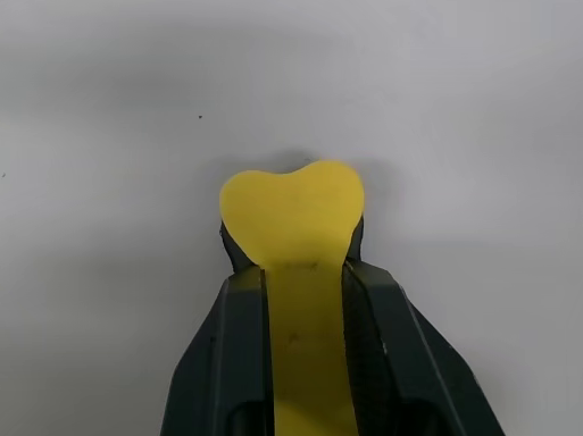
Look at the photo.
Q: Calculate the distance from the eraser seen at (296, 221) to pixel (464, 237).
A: About 5.6 cm
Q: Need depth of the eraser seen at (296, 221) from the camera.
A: About 9.6 cm
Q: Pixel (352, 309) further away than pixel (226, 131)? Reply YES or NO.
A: NO
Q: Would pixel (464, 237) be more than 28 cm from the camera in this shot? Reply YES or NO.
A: NO
